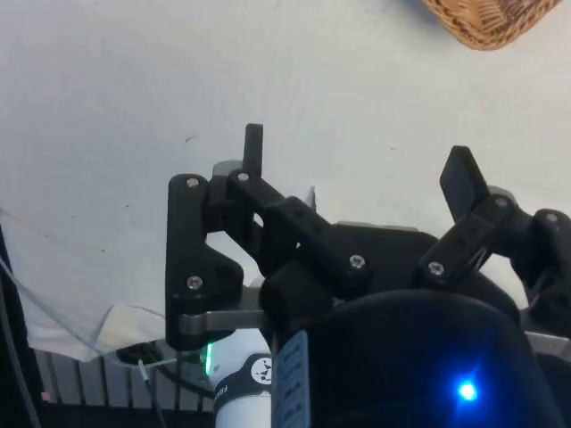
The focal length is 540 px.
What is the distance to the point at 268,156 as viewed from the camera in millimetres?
613

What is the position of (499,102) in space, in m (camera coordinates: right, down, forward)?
(0.223, -0.128, 0.575)

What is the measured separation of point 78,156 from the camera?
2.006 feet

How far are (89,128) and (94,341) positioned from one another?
0.370 m

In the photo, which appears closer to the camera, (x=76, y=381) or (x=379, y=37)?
(x=379, y=37)

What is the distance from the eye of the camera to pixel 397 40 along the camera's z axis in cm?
52.9

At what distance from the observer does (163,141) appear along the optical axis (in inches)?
23.62

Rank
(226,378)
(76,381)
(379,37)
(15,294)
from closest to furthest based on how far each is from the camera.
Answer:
1. (379,37)
2. (226,378)
3. (15,294)
4. (76,381)

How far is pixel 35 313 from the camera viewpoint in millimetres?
783

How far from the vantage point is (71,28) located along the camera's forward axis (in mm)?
517

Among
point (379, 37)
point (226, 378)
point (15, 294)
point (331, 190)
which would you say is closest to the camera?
point (379, 37)

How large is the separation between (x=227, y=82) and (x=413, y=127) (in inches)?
8.08

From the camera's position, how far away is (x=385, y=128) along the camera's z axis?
59.3 cm

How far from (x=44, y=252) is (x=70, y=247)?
0.036 metres

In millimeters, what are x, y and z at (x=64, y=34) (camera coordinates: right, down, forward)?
(-211, -180, 520)

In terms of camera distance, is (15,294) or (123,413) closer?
(15,294)

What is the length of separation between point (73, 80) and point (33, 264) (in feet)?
0.940

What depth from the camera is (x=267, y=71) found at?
547 mm

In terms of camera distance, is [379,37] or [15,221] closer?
[379,37]

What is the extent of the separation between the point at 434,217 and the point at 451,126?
0.423 feet

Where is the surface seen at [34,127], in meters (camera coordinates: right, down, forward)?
(-0.271, -0.102, 0.586)

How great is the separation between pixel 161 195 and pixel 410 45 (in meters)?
0.328

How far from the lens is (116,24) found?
0.515m
